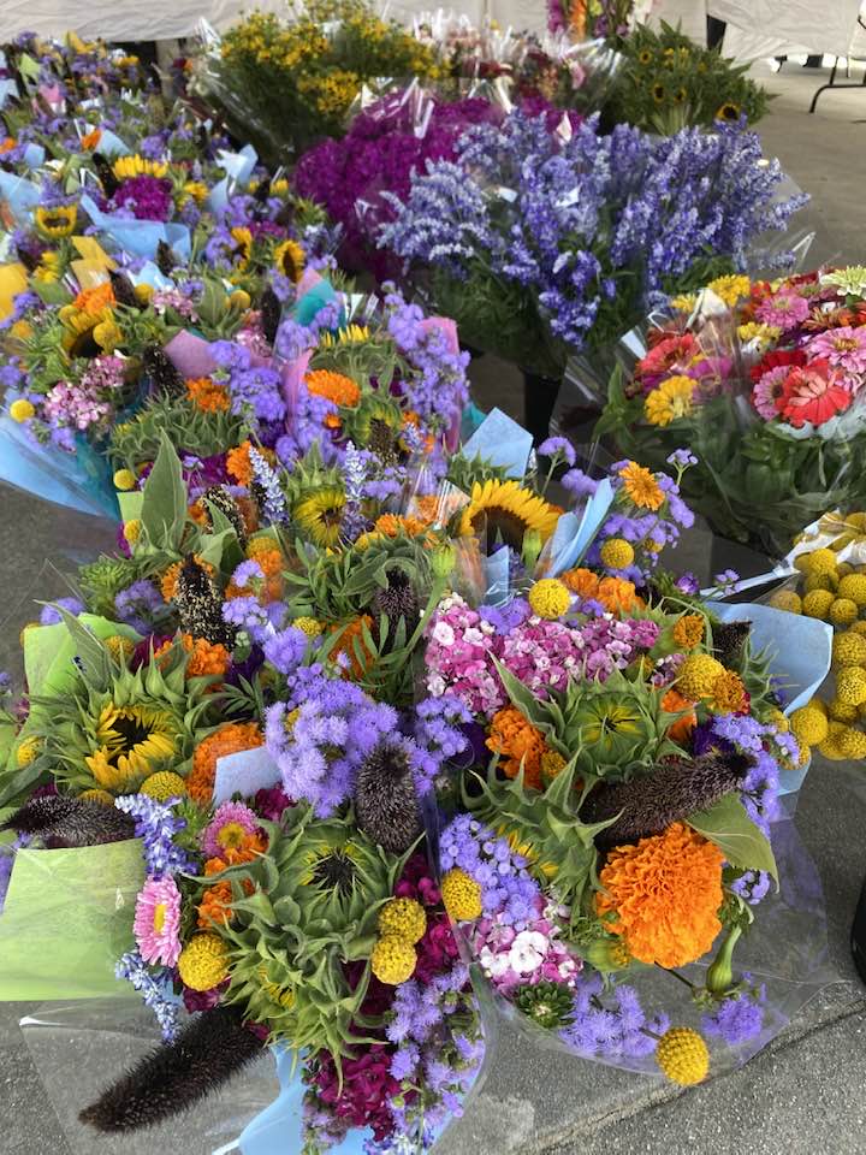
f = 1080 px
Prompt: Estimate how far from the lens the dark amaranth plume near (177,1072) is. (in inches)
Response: Its depth is about 22.5 inches.

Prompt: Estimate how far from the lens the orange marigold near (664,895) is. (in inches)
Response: Its depth is about 22.7 inches.

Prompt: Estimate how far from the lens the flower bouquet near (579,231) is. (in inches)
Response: Its depth is about 46.9 inches.

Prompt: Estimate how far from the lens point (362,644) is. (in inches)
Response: Its depth is about 28.6 inches.

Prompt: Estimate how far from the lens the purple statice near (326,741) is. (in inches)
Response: Its depth is about 24.1 inches.

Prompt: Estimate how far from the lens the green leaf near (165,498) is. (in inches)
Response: Its depth is about 31.5 inches.

